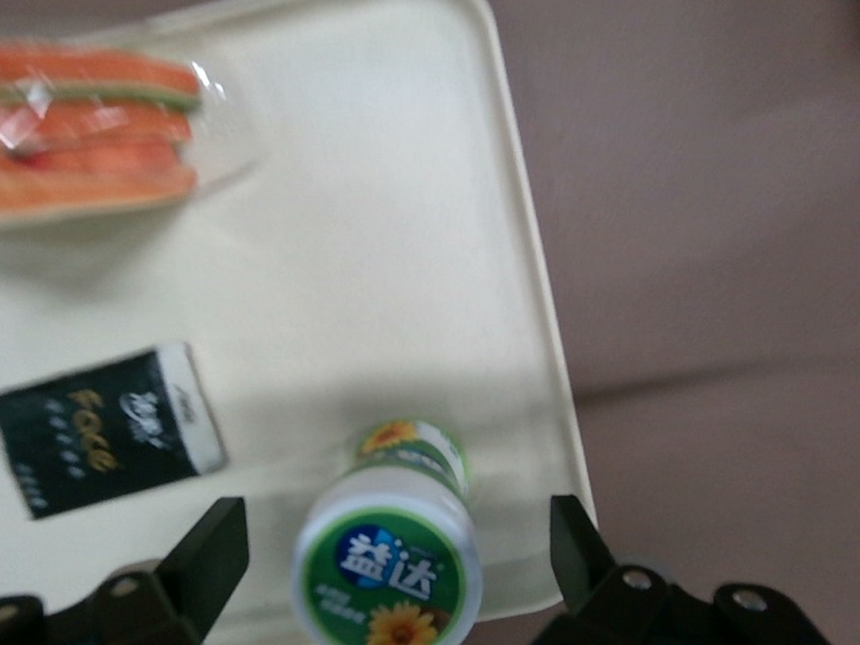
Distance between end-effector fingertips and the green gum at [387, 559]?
~1.9 centimetres
